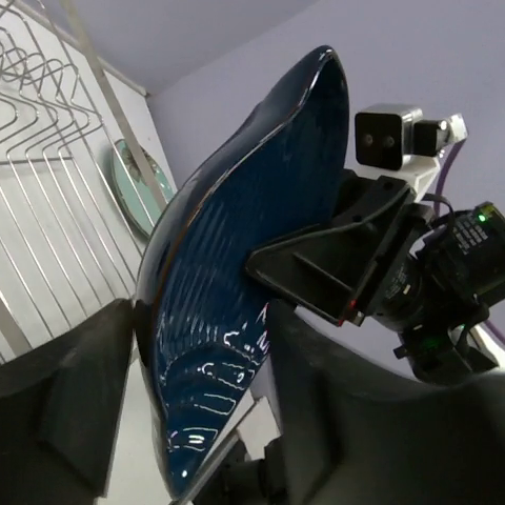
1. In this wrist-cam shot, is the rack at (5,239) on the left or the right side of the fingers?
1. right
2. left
2. left
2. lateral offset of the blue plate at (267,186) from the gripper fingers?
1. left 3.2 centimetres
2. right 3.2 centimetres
2. right 3.2 centimetres
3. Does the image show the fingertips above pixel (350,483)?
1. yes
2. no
1. yes
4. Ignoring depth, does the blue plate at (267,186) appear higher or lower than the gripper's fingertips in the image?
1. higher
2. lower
1. higher
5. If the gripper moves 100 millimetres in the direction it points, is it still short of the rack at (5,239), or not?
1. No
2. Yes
2. Yes
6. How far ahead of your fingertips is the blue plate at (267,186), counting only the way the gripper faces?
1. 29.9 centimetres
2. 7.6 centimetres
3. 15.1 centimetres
2. 7.6 centimetres
